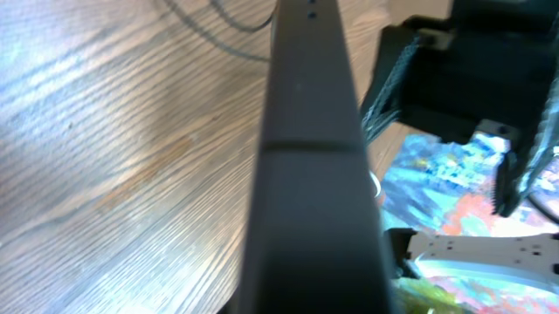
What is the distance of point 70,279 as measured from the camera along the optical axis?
25.4 centimetres

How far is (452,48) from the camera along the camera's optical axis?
0.565 feet

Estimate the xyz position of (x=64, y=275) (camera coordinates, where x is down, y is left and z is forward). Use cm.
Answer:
(10.5, 19.2, 25.0)

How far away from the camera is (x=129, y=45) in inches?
11.26

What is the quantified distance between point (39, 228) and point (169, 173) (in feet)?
0.401

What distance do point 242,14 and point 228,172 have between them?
22.3 cm

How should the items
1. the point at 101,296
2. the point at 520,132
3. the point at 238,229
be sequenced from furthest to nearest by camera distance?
1. the point at 238,229
2. the point at 101,296
3. the point at 520,132

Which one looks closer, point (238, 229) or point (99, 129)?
point (99, 129)

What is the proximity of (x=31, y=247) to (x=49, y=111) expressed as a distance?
0.376ft

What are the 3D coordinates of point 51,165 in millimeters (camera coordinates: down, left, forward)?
(7, 196, 241)

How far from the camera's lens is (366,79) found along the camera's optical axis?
712 millimetres

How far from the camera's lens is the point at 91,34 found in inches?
10.24

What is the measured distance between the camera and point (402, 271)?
0.477 meters

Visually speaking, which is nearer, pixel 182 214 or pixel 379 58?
pixel 379 58

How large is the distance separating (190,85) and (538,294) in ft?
4.982

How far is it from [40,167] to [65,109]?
0.175ft

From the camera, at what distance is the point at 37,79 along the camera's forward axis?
23.2 centimetres

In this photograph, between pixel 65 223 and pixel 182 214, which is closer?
pixel 65 223

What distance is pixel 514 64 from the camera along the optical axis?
0.155 meters

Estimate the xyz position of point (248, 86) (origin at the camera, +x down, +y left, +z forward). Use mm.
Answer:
(-102, 46, 411)

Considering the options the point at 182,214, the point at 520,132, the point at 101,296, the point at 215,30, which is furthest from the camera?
the point at 215,30

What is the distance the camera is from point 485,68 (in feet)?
0.542

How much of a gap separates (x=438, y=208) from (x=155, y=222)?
3.668 feet
